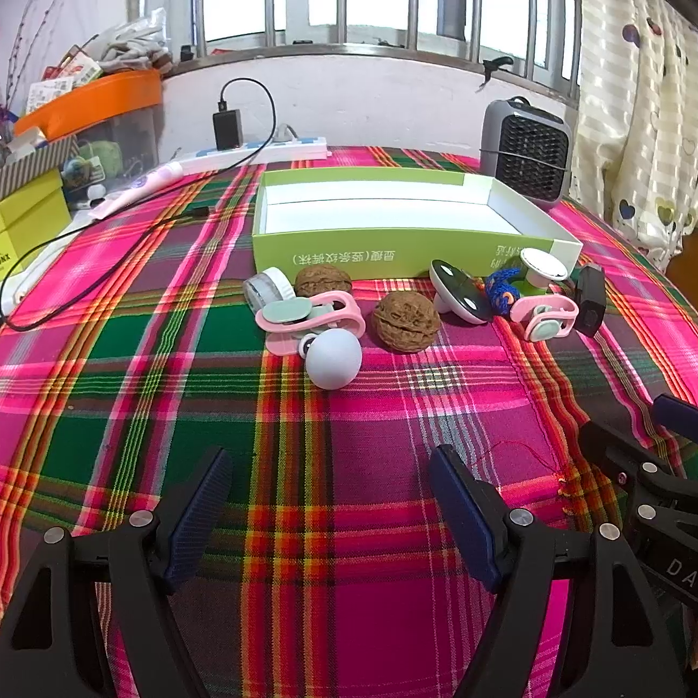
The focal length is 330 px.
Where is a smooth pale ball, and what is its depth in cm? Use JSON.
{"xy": [334, 358], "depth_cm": 13.0}
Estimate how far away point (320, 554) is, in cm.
9.6
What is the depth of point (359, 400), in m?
0.139
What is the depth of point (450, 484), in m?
0.093
